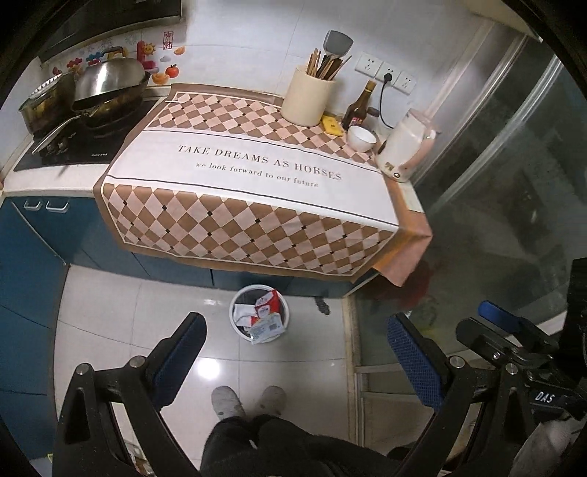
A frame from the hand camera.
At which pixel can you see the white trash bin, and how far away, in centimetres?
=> (x=259, y=318), 93 cm
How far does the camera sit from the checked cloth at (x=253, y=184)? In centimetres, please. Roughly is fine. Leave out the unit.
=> 55
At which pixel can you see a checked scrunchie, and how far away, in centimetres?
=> Checked scrunchie not found
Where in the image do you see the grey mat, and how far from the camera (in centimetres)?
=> Can't see any grey mat
